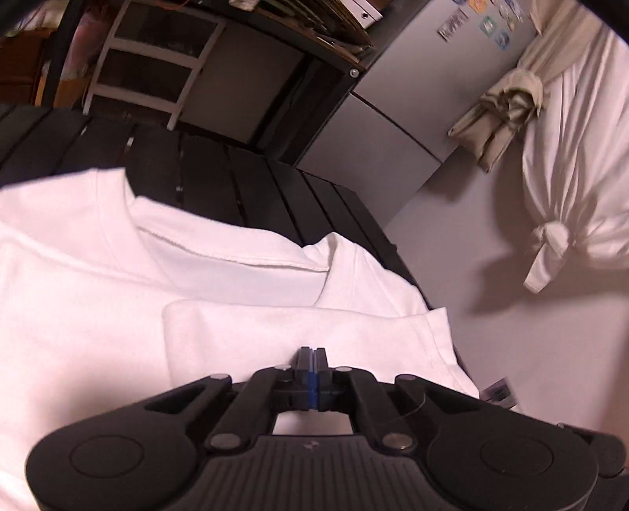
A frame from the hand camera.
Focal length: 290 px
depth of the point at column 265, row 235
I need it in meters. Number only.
0.231
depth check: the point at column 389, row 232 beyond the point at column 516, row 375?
Yes.
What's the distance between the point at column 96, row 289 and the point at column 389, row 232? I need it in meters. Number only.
1.308
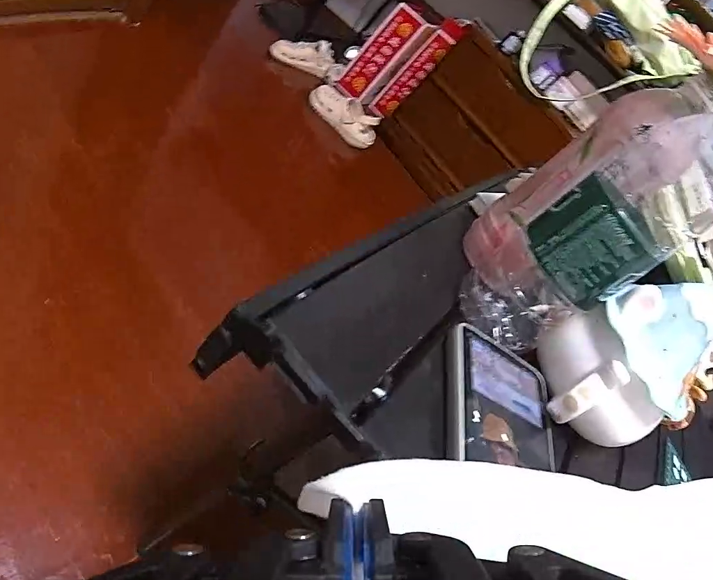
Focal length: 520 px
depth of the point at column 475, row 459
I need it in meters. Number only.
0.227
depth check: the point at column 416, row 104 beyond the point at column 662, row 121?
Yes.
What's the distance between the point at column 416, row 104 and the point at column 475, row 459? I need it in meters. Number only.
1.462
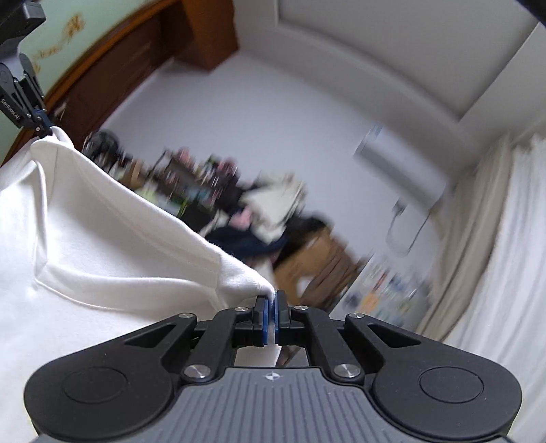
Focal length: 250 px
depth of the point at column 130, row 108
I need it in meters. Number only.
2.091
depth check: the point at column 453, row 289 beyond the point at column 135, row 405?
Yes.
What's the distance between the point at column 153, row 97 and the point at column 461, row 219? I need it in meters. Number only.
2.877
